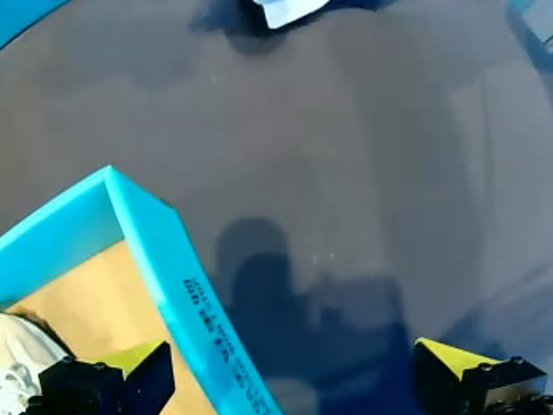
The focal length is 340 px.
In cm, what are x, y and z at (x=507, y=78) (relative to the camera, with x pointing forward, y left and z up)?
(37.7, -33.1, 19.1)

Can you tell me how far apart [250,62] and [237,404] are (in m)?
0.342

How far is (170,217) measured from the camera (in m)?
0.295

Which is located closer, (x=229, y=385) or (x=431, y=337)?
(x=229, y=385)

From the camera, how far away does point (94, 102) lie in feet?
1.155

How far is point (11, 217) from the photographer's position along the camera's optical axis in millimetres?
323

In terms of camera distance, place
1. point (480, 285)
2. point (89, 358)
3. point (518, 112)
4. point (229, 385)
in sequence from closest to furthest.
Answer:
point (229, 385), point (89, 358), point (480, 285), point (518, 112)

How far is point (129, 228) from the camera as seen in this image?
0.183 m

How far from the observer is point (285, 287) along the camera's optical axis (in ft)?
1.043

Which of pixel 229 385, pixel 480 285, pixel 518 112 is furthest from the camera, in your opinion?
pixel 518 112

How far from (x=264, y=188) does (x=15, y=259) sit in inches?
9.58

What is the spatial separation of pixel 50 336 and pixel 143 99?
11.42 inches

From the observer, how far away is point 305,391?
298 millimetres

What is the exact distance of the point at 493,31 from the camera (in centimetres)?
39.4

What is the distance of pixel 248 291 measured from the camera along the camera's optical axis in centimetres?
31.6

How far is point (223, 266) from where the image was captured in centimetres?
32.0

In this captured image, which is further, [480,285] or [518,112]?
[518,112]

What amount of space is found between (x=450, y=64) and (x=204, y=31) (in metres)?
0.322

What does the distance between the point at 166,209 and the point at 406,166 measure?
0.250 m

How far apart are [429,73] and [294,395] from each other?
404mm

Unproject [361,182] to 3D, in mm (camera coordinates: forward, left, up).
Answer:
(339, -88, 27)

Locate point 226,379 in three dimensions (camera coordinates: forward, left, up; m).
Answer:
(0.197, 0.034, -0.111)

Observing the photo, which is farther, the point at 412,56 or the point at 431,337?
the point at 412,56
